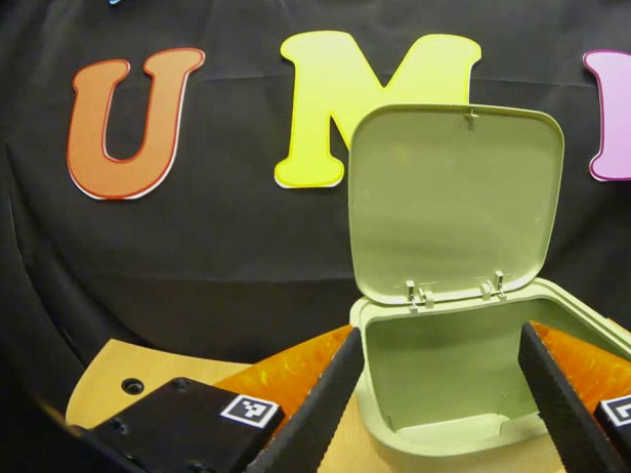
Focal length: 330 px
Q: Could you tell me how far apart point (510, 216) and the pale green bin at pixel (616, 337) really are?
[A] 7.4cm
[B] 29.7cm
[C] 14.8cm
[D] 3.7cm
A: C
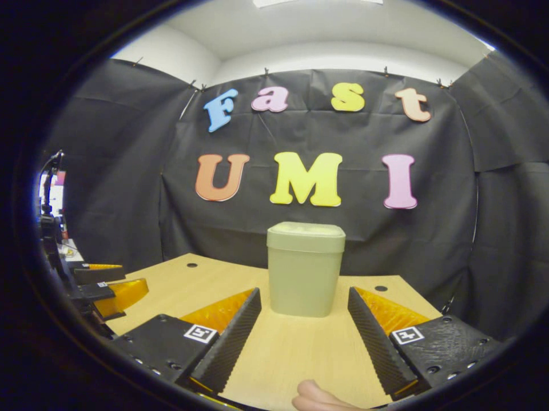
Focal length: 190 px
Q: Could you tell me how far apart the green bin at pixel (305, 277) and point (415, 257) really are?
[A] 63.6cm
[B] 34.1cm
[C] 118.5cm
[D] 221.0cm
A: A
